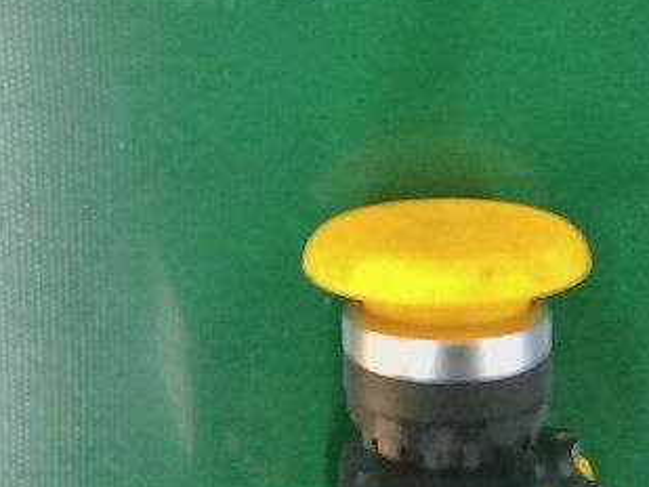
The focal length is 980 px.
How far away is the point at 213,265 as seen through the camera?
157 millimetres

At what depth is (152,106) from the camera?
152 millimetres

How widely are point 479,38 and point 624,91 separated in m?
0.02

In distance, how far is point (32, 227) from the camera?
0.16 metres

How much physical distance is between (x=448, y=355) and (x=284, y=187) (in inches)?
1.57

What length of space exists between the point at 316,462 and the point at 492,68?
2.76 inches

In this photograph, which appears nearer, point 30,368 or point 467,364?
point 467,364

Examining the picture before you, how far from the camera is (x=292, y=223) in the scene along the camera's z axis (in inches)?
6.12

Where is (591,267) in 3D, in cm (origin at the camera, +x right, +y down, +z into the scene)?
(4.3, 0.4, 15.5)

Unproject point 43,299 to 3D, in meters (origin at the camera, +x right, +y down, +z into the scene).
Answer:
(-0.045, 0.009, 0.159)

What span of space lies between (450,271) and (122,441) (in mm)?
66

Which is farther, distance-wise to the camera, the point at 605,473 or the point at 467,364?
the point at 605,473

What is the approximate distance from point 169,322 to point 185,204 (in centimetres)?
1.9

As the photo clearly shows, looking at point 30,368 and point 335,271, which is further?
point 30,368

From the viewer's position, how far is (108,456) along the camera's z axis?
163mm

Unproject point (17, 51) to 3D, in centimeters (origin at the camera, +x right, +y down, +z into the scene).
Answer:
(-4.7, -3.0, 15.1)

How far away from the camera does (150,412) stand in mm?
162

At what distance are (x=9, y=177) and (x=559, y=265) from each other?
3.38 inches

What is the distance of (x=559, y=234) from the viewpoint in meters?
0.14

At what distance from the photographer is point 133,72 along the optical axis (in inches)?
5.96

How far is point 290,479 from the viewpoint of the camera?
16.3 cm
